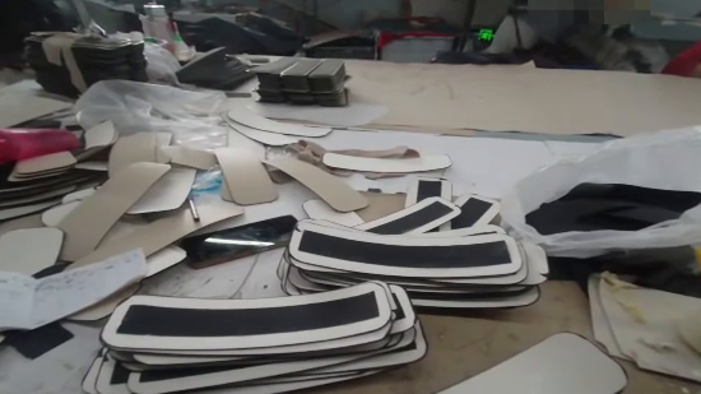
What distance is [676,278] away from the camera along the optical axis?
0.480 m

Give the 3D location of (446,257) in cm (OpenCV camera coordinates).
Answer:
(10.4, 8.8, 42.3)

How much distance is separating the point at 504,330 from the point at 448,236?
14.7 centimetres

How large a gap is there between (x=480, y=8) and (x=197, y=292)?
4193 mm

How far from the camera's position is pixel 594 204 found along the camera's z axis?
1.934ft

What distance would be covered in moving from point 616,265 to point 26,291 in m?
0.703

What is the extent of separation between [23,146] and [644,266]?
963 millimetres

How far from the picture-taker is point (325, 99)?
1.159 metres

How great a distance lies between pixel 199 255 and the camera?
1.726 feet

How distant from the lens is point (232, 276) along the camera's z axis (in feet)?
1.622

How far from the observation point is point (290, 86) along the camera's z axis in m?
1.145

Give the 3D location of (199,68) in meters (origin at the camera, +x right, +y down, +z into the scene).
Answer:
(-0.480, -0.538, 1.351)

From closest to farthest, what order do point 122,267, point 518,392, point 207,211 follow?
point 518,392 → point 122,267 → point 207,211

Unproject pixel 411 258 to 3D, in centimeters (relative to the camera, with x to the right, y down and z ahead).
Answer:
(6.6, 8.8, 42.3)

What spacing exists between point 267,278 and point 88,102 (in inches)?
32.26

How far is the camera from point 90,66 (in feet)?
3.727

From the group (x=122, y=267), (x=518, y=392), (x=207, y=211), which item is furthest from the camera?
(x=207, y=211)

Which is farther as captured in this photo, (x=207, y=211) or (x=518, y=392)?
(x=207, y=211)

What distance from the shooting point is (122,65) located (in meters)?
1.144

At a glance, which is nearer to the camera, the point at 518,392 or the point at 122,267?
the point at 518,392

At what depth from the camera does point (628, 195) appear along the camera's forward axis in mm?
586

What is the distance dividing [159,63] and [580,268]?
1.310 meters
